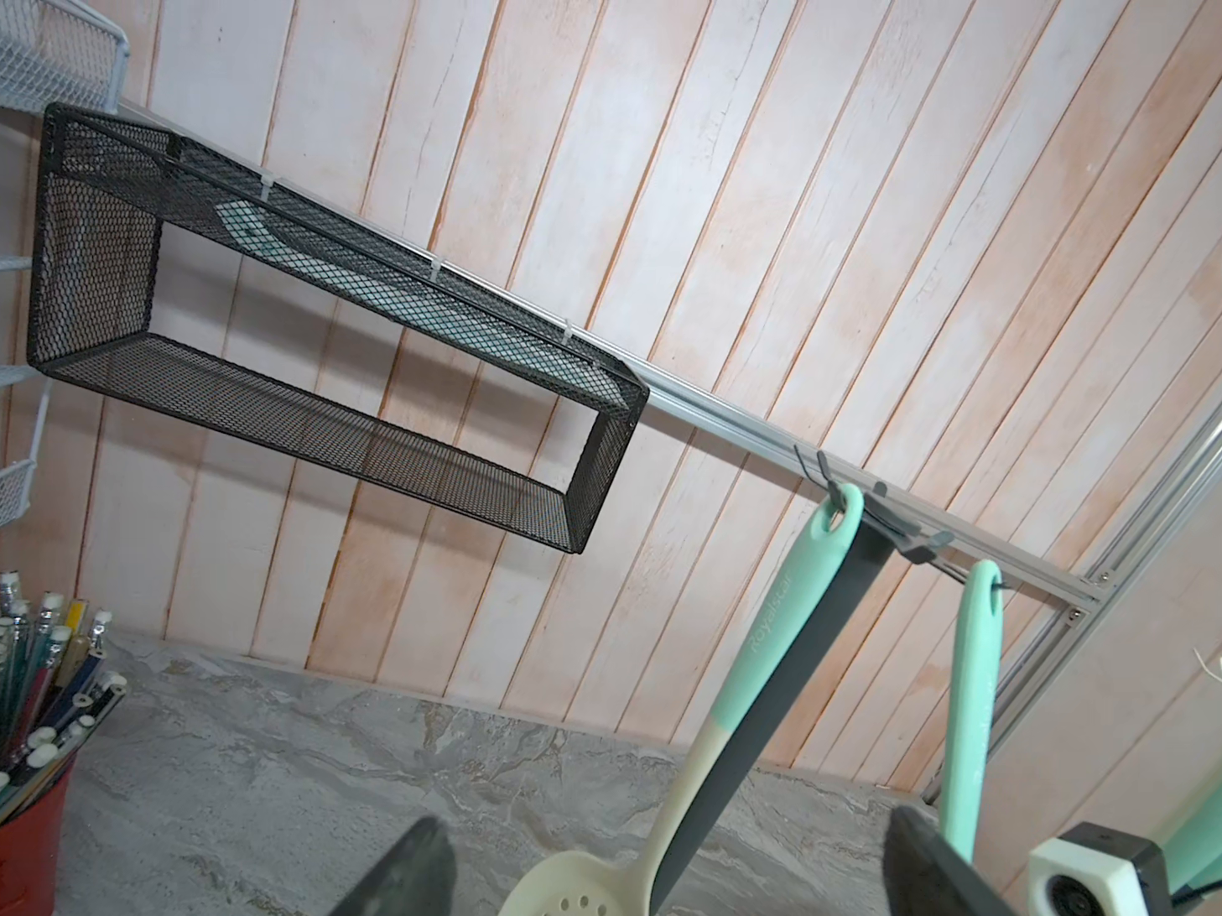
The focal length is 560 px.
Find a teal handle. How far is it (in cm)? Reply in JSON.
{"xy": [814, 557], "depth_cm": 20.8}
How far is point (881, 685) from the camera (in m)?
0.781
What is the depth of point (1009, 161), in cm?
54.2
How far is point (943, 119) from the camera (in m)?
0.512
